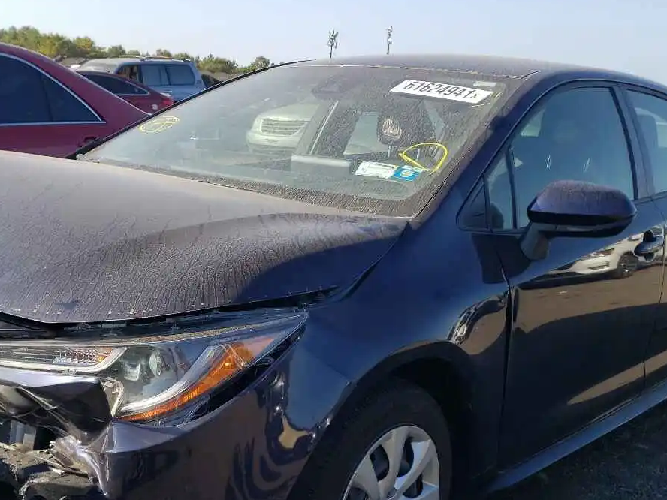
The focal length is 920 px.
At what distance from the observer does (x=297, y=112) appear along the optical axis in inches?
137

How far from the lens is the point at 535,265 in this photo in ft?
9.94

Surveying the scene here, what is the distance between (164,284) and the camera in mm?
2129

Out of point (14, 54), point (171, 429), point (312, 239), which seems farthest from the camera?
point (14, 54)

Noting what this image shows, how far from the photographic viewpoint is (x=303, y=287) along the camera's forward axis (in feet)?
7.42

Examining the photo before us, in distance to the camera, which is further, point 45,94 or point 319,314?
point 45,94

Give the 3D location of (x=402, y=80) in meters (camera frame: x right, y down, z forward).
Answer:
(0.25, -0.62, 3.47)

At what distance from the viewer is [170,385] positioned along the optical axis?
203cm

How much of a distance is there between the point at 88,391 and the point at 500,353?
1.39m

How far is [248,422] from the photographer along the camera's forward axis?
6.84 feet

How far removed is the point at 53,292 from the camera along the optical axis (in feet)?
6.97

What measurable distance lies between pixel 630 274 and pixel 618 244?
0.52 ft

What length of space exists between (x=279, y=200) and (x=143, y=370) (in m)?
0.93

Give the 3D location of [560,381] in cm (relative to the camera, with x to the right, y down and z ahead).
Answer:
(79, 46, 324)

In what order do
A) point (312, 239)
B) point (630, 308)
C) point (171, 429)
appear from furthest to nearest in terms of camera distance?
point (630, 308) → point (312, 239) → point (171, 429)

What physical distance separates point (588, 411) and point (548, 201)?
1.00 metres

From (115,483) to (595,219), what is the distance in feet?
5.54

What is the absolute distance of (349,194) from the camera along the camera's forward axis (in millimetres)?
2914

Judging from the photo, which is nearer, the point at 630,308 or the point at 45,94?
the point at 630,308

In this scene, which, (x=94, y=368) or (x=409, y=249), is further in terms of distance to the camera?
(x=409, y=249)

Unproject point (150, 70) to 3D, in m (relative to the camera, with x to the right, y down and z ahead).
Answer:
(-3.95, -3.86, 19.85)

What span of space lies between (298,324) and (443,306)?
0.57m

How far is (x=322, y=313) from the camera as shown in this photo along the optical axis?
7.50 ft
